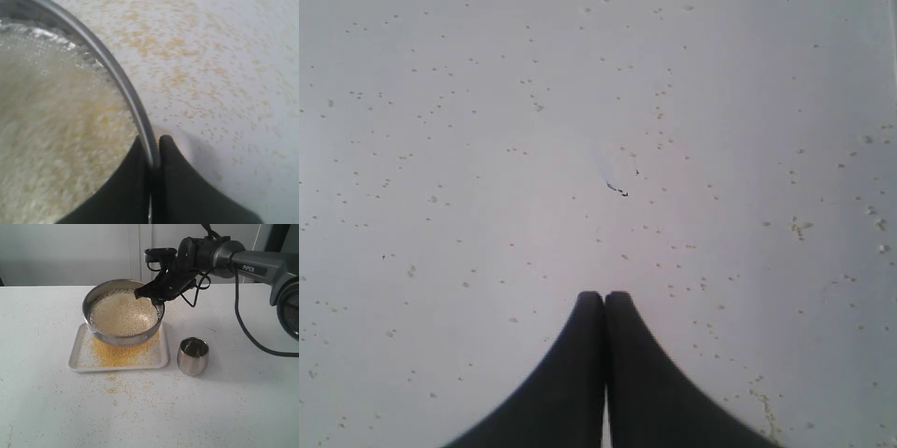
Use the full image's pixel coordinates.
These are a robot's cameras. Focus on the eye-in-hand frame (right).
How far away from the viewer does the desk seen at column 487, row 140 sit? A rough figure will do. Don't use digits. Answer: thirty-one centimetres
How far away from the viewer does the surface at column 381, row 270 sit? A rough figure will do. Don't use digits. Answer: thirty-two centimetres
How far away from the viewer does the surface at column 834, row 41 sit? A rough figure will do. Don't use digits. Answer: twenty-six centimetres
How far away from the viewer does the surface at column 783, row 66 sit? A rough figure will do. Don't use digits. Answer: twenty-seven centimetres
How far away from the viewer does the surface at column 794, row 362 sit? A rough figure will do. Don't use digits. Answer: twenty-five centimetres
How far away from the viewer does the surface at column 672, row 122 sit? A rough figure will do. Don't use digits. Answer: twenty-eight centimetres
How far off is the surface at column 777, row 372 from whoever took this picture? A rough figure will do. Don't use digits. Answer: twenty-six centimetres
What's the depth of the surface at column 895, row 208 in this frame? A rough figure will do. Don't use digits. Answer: twenty-five centimetres
